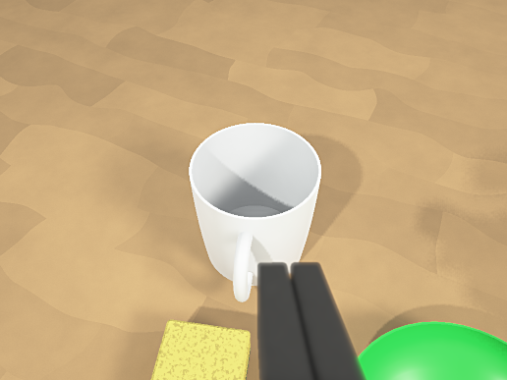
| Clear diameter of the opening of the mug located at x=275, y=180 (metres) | 0.092m |
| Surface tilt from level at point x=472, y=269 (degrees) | 0° |
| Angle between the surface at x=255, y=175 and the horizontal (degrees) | 87° |
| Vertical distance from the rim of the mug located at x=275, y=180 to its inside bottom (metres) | 0.098m |
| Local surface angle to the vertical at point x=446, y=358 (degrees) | 53° |
